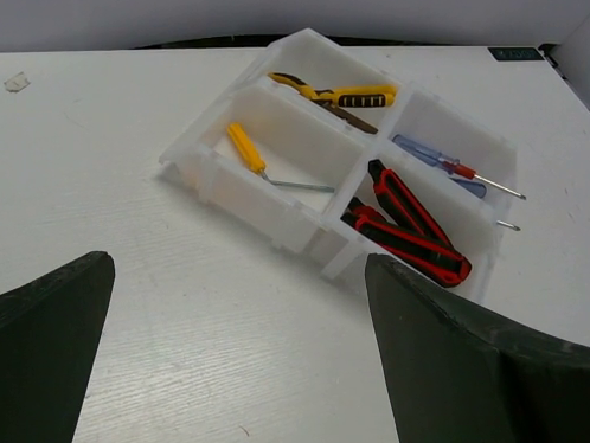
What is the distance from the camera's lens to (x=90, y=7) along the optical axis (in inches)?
20.40

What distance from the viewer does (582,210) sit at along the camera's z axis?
2.109ft

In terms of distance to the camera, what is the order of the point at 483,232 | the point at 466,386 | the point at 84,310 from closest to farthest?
the point at 466,386
the point at 84,310
the point at 483,232

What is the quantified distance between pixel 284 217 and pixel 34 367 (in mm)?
339

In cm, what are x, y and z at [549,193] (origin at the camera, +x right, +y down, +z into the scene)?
(33.5, -3.7, 64.2)

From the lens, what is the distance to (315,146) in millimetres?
502

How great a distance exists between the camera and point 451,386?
3.46 inches

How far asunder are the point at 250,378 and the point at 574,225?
1.536 ft

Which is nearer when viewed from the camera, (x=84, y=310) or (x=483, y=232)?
(x=84, y=310)

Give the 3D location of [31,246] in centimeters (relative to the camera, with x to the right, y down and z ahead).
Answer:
(-24.0, 2.3, 40.3)

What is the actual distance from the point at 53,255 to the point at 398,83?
41.3 cm

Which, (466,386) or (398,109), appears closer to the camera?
(466,386)

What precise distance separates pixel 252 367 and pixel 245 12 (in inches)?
18.13

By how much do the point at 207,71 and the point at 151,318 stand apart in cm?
33.0

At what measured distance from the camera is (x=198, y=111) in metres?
0.543

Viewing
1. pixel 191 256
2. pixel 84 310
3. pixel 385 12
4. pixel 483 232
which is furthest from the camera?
pixel 385 12

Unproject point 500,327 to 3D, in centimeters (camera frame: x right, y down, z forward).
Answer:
(3.8, 1.9, 8.9)

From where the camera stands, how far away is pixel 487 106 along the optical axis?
2.326ft

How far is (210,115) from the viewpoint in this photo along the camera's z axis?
0.493 m

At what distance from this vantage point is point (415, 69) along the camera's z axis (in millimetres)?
708

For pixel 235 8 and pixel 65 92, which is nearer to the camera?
pixel 65 92

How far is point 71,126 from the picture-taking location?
48.2 centimetres

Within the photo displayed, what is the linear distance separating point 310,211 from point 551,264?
0.334 metres
